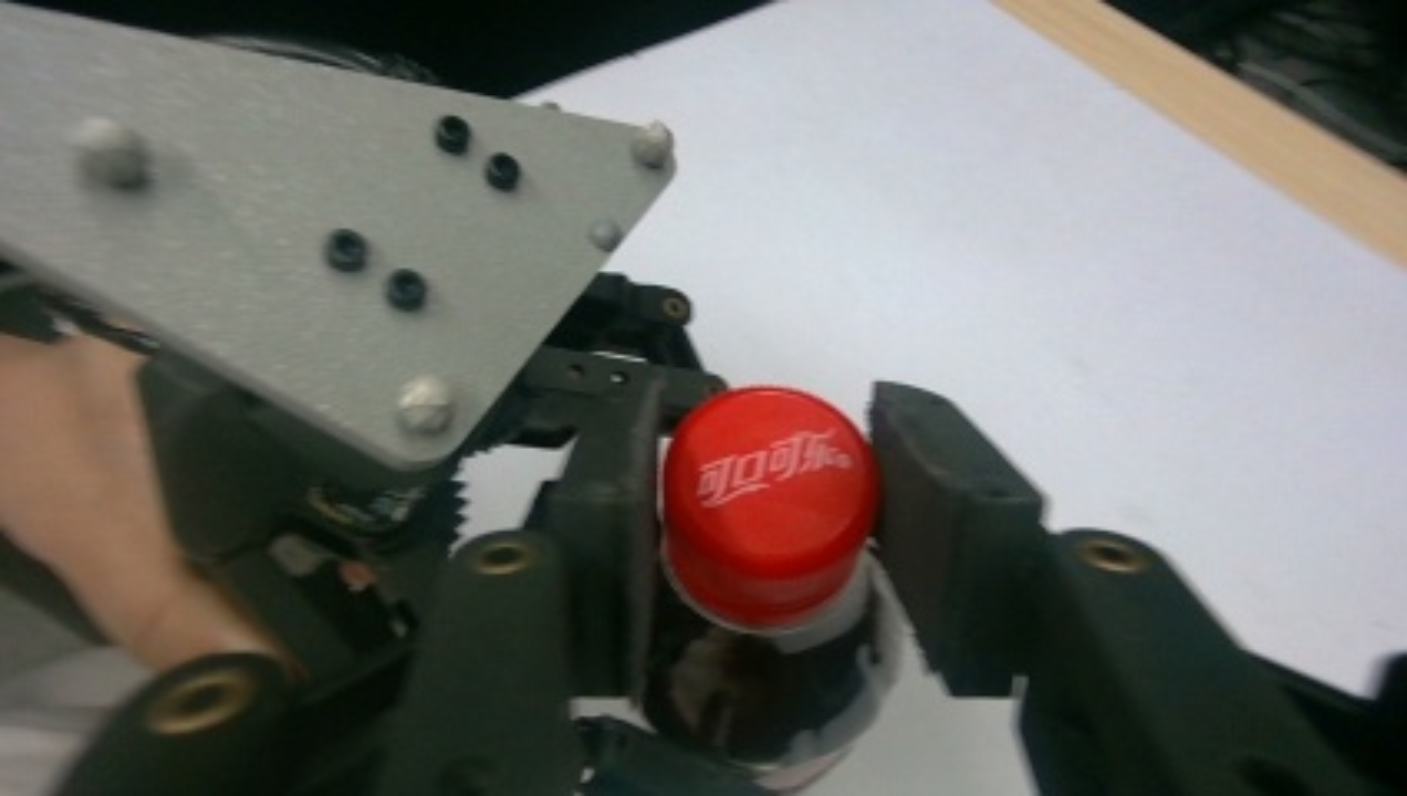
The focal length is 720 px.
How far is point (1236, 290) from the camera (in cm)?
35.6
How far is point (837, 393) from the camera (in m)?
0.335
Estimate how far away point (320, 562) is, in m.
0.134
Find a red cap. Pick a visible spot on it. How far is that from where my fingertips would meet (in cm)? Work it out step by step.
Where the fingertips would meet: at (758, 452), depth ≈ 11.2 cm
Red cap: at (768, 482), depth ≈ 9.4 cm
Forward = object depth − fingertip depth = 9.4 − 11.2 = -1.8 cm
Right of the fingertips ≈ 0.0 cm
Down from the fingertips ≈ 0.3 cm
Distance = √(forward² + right² + down²) = √((-1.8)² + 0.0² + 0.3²) = 1.8 cm
